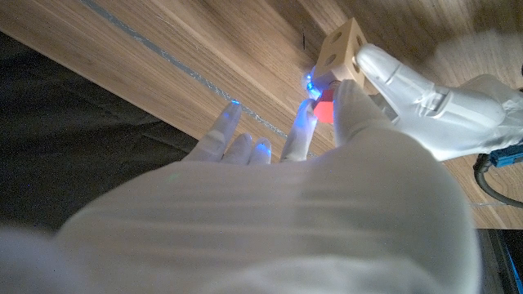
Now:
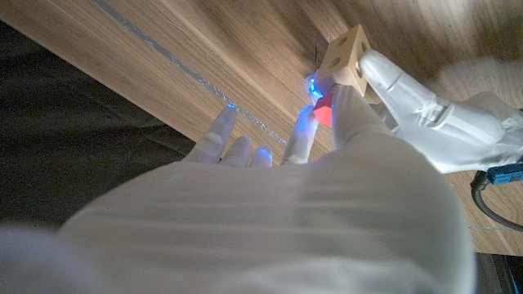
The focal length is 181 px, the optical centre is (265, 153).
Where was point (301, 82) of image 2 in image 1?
[291, 71]
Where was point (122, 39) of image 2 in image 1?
[111, 36]
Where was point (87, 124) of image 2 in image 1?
[84, 124]
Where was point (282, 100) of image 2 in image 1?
[274, 90]
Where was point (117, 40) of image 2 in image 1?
[105, 37]
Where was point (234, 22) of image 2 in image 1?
[220, 13]
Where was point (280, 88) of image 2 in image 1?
[271, 78]
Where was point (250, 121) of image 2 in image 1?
[244, 112]
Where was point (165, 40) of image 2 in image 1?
[154, 35]
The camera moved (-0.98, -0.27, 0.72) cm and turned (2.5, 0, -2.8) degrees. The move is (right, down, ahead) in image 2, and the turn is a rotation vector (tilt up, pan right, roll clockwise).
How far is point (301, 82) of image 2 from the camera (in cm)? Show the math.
Same point in image 1: (291, 71)
Lens distortion: small, but non-square pixels can throw off triangulation
Depth ≈ 30.6 cm
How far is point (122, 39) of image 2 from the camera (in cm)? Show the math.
Same point in image 1: (111, 36)
Lens distortion: small, but non-square pixels can throw off triangulation
Depth ≈ 34.1 cm
